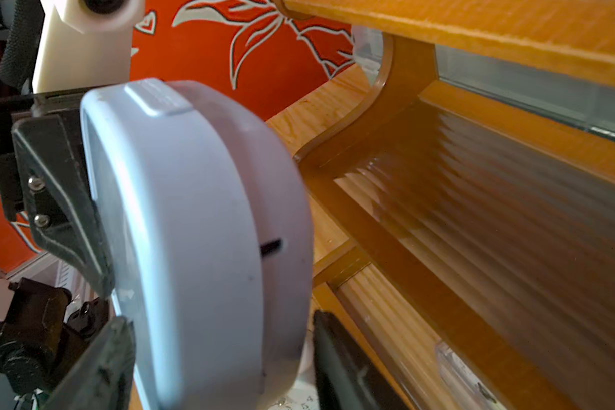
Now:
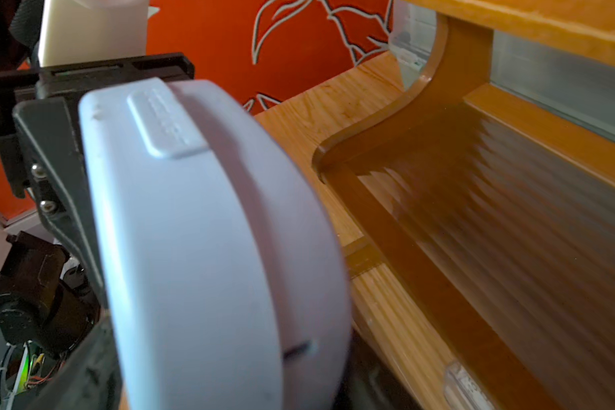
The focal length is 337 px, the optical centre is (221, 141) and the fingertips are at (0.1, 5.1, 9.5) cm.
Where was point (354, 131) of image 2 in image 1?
[325, 137]
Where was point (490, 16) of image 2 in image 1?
[397, 26]
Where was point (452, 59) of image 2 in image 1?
[401, 63]
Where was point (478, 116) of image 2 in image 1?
[434, 110]
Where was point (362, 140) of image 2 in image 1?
[333, 144]
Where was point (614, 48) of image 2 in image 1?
[480, 42]
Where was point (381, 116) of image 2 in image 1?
[348, 120]
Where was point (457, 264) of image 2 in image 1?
[437, 255]
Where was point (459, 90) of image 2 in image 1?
[413, 89]
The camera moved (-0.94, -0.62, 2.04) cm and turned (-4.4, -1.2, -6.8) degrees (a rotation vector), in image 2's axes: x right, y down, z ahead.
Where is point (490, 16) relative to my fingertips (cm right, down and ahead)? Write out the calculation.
In image 1: (397, 26)
Lens distortion: small
With the camera's turn undone = (397, 26) rotated by (4.4, 1.2, 6.8) degrees = (426, 18)
Disparity in x = 426 - 490 = -64 px
Pixels from centre = 426 - 221 = 205 px
Depth = (focal length * move right - pixels from centre * move ahead) / disparity = (337 * (-0.94) - 205 * 2.04) / (-64) = (-316.78 - 418.2) / (-64) = -734.98 / (-64) = 11.5 cm
Right of the camera ≈ 9.2 cm
Down from the camera ≈ -4.0 cm
From the fingertips = (right, down, depth) - fingertips = (9.2, -4.0, 11.5) - (0.1, 5.1, 9.5) = (9.1, -9.1, 2.0) cm
Between the fingers? no
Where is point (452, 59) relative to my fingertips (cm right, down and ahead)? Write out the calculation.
In image 1: (401, 63)
Lens distortion: small, but non-square pixels can throw off triangulation
Estimated depth ≈ 24.5 cm
Right of the camera ≈ 16.9 cm
Down from the camera ≈ -5.5 cm
From the fingertips = (right, down, depth) - fingertips = (16.9, -5.5, 24.5) - (0.1, 5.1, 9.5) = (16.8, -10.6, 15.0) cm
Between the fingers? no
